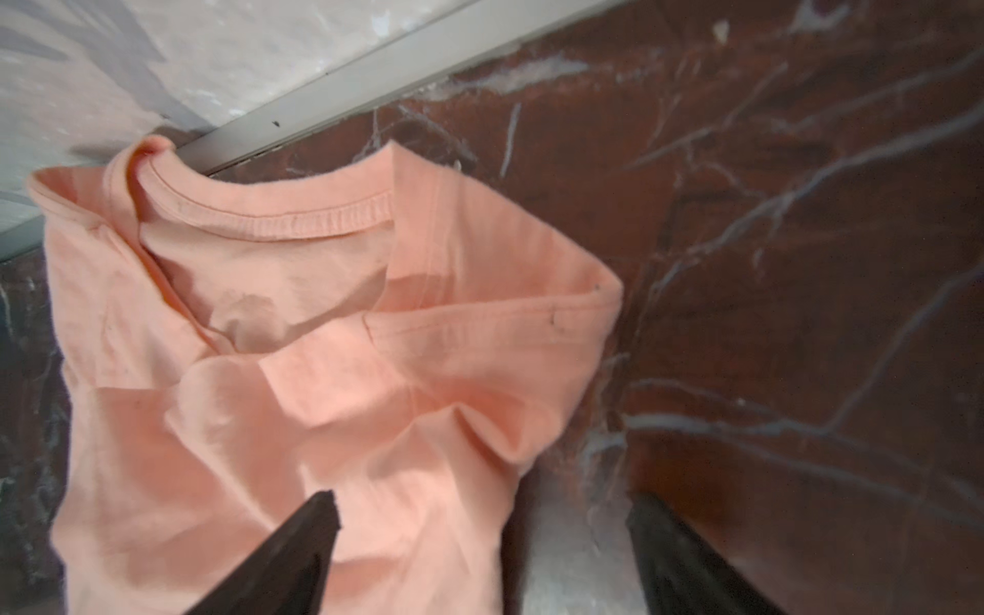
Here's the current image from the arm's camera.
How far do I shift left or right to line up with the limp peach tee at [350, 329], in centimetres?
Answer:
4.3 cm to the left
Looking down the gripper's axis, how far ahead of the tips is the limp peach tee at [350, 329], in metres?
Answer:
around 0.043 m
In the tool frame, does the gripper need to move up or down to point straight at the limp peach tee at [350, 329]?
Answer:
up
